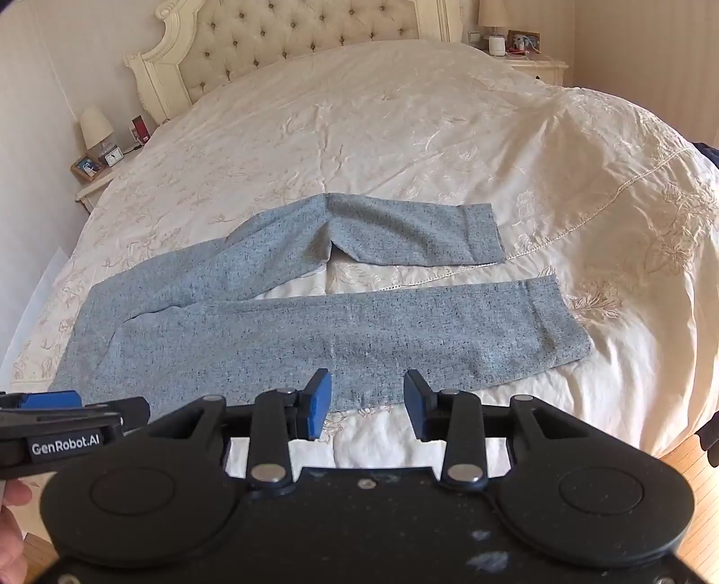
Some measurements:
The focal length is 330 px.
Pixel <396, 170> appears at a camera distance of 654mm.
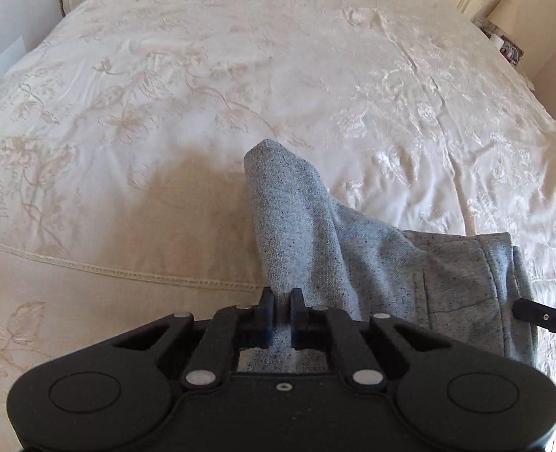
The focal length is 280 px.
Pixel <349, 76> appears at a camera distance of 397mm.
